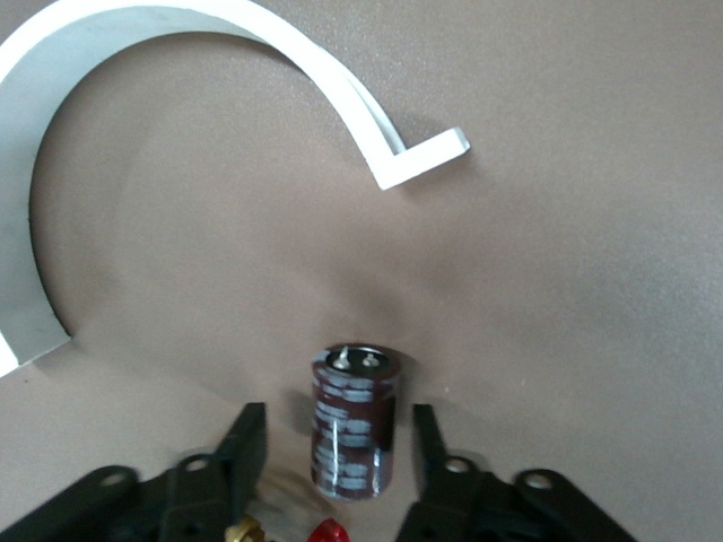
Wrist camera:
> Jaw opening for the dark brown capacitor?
0.028 m
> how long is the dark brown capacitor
0.052 m
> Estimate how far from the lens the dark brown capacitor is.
0.141 m
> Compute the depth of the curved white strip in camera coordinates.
0.132 m
